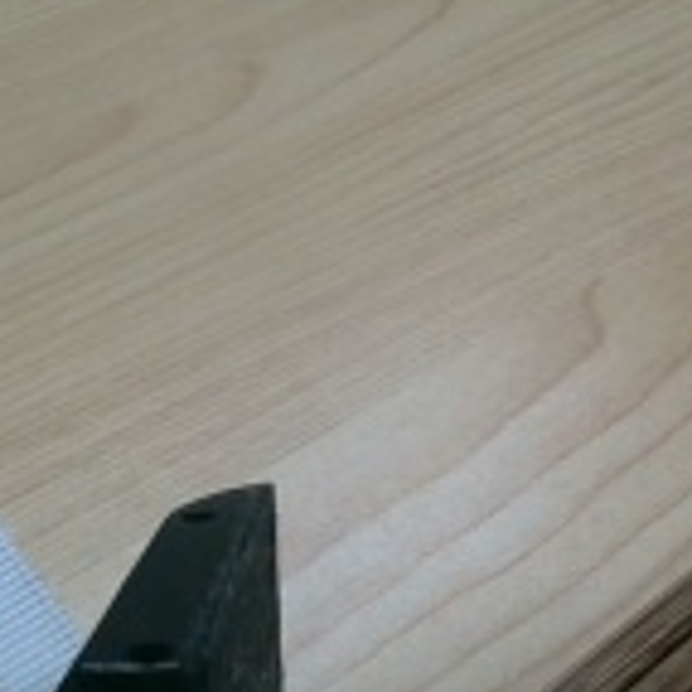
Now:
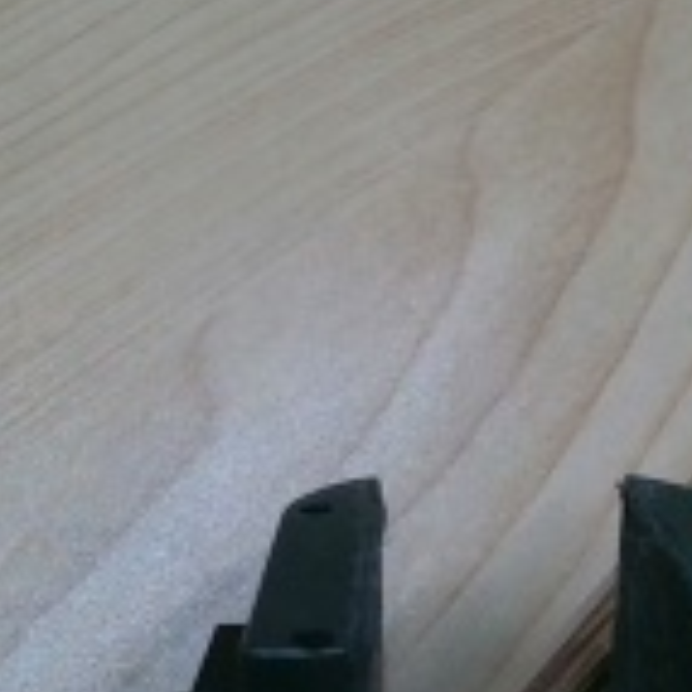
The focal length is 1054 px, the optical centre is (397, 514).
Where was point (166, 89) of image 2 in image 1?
[562, 148]
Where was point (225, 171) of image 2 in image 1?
[599, 200]
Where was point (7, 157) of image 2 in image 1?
[471, 175]
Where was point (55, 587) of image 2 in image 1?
[519, 406]
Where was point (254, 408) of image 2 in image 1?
[623, 332]
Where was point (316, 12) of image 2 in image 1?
[651, 112]
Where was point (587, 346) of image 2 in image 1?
out of view
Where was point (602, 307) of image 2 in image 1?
out of view
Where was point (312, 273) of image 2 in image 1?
[654, 264]
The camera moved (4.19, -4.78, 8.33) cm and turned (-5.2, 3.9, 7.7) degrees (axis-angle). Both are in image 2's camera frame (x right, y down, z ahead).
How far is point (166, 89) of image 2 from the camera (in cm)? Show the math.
Same point in image 1: (562, 148)
Lens distortion: small
Corrected for the turn = (562, 148) rotated by (5.2, -3.9, -7.7) degrees = (436, 25)
Disparity in x = 436 - 166 = 270 px
Pixels from centre = 436 - 397 = 39 px
Depth = (focal length · move right - pixels from centre · move ahead) / disparity = (1054 · 4.19 - 39 · 8.33) / 270 = (4416.26 - 324.87) / 270 = 4091.39 / 270 = 15.2 cm
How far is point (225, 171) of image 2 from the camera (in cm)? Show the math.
Same point in image 1: (599, 200)
Lens distortion: small
Corrected for the turn = (599, 200) rotated by (5.2, -3.9, -7.7) degrees = (480, 76)
Disparity in x = 480 - 225 = 255 px
Pixels from centre = 480 - 397 = 83 px
Depth = (focal length · move right - pixels from centre · move ahead) / disparity = (1054 · 4.19 - 83 · 8.33) / 255 = (4416.26 - 691.39) / 255 = 3724.87 / 255 = 14.6 cm
